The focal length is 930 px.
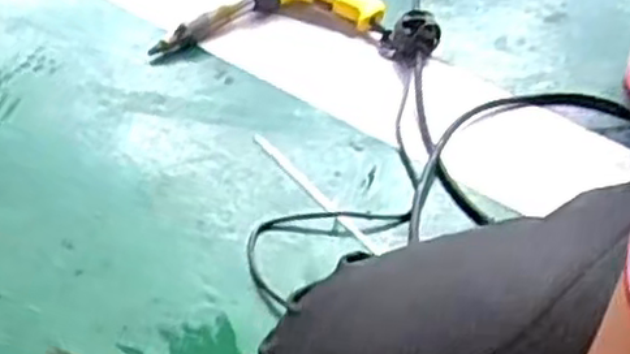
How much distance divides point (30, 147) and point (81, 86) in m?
0.107

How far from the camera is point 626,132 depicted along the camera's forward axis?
106.8cm

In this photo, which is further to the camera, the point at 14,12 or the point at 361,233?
the point at 14,12

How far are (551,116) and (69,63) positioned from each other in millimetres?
581

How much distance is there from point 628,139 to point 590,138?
41 mm

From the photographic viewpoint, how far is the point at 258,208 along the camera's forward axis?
3.198ft

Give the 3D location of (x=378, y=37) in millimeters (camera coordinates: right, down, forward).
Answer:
(80, -178, 1183)

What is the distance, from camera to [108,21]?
3.972 feet

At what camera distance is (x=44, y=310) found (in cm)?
88.9

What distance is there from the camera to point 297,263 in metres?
0.940

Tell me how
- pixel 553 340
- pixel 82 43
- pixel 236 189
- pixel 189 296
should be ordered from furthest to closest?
pixel 82 43 → pixel 236 189 → pixel 189 296 → pixel 553 340

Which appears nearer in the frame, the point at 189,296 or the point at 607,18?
the point at 189,296

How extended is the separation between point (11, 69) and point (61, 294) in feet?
1.191

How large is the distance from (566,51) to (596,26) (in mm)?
72

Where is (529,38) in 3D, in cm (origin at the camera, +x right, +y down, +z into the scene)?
(26.7, -17.4, 117.8)

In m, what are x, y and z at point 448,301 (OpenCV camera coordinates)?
(0.059, 0.055, 0.424)

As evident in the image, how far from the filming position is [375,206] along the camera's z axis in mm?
985

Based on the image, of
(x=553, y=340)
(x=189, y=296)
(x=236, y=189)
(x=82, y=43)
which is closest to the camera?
(x=553, y=340)

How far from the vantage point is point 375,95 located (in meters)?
1.183

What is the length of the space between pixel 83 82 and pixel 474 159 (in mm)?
475

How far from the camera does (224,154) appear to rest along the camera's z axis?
3.426 ft

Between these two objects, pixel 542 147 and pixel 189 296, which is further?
pixel 542 147

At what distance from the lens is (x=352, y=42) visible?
3.904 feet
